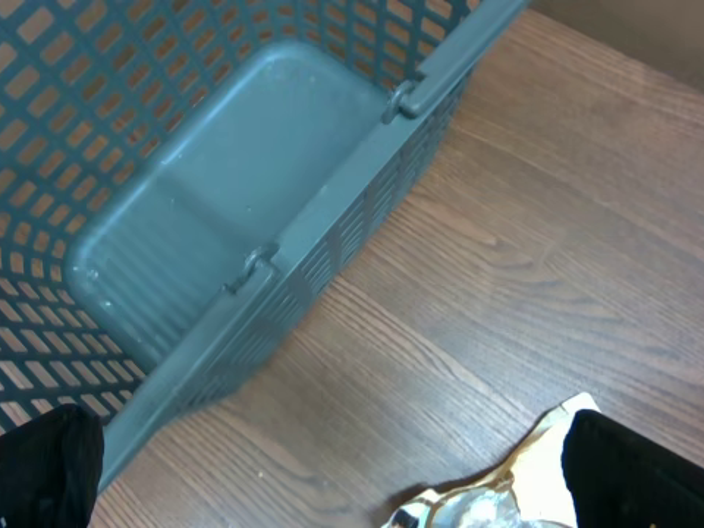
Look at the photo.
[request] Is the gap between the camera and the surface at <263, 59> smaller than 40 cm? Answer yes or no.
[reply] No
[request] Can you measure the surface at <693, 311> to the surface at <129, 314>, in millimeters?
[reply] 535 mm
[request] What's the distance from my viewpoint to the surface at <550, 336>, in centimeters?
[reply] 45.5 cm
